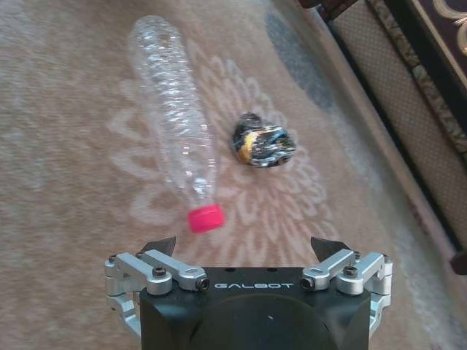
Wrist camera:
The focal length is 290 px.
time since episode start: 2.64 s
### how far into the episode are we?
We're 2.64 s into the episode.

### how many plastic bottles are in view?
There is one plastic bottle.

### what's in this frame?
A clear plastic bottle with a pinkish-red cap and a crumpled dark shiny wrapper lie on a patterned carpet in front of a Galbot gripper.

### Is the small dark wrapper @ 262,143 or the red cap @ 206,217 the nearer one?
the red cap

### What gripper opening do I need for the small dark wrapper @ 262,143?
around 8.7 cm

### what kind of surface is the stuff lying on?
a beige floral-patterned carpet

